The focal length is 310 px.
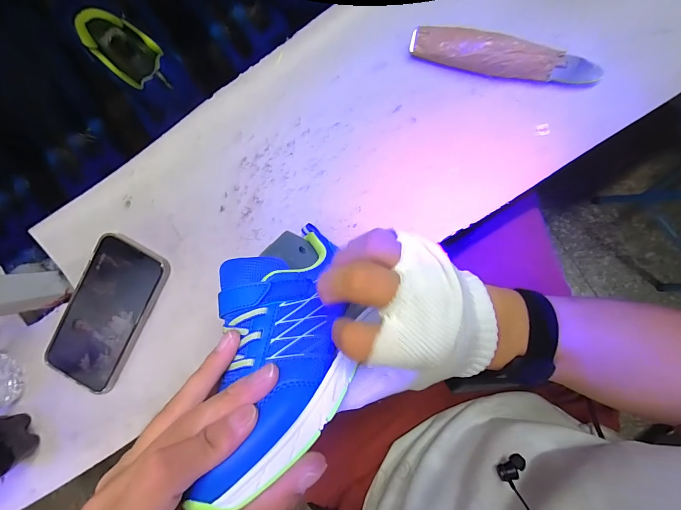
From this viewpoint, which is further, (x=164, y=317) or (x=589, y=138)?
(x=164, y=317)

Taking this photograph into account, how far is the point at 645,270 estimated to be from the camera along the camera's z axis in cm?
95.9

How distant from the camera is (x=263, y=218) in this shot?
1.063 feet

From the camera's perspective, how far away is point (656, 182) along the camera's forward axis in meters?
0.900

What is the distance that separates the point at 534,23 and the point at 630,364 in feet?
1.045

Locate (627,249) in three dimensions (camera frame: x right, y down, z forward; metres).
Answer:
(0.895, -0.019, 0.965)

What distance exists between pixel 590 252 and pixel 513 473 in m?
0.989

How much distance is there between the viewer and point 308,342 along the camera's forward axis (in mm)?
204

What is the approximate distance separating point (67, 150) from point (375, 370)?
1.648ft

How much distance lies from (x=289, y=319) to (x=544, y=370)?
0.643ft

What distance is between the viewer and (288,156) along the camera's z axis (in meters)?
0.319

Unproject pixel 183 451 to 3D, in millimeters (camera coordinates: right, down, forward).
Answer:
(-72, 90, 145)

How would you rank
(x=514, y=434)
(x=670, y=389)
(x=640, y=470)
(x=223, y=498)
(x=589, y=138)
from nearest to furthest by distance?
(x=223, y=498) → (x=640, y=470) → (x=670, y=389) → (x=589, y=138) → (x=514, y=434)

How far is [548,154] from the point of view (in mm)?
289

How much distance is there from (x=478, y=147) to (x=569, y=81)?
0.302 ft

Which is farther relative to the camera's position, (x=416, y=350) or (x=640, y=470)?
(x=640, y=470)

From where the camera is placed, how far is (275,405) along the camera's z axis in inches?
6.95

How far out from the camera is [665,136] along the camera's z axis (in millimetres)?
841

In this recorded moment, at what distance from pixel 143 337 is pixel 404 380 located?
0.959 feet

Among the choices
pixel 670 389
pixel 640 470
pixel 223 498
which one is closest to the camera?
pixel 223 498

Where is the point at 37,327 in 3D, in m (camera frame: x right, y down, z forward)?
(-0.341, 0.082, 0.354)

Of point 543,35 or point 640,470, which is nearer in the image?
point 640,470

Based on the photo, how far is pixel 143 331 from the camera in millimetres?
342
